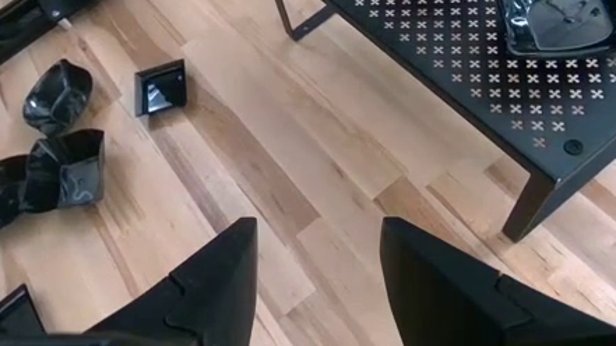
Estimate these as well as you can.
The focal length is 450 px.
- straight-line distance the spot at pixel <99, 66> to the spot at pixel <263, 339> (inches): 15.3
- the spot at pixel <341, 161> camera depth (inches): 17.3
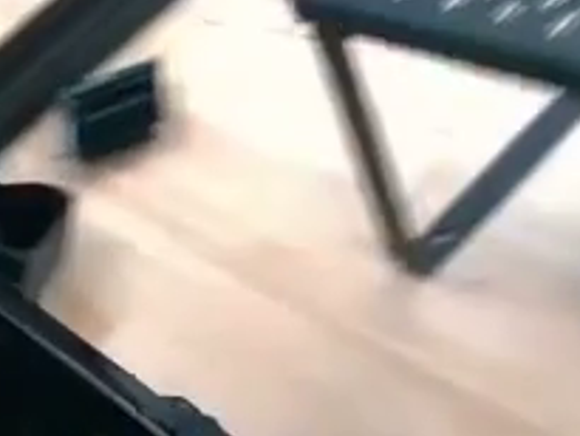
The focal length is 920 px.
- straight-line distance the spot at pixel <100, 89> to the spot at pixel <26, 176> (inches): 2.6
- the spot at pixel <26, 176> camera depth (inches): 20.2
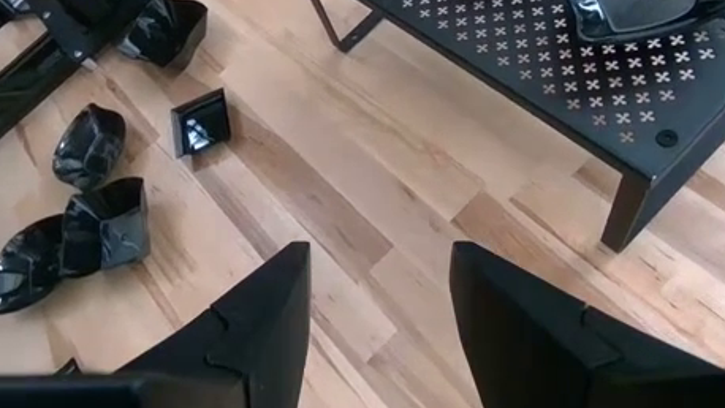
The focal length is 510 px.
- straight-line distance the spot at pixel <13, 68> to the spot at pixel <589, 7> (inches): 25.9
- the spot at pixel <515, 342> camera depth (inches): 3.1
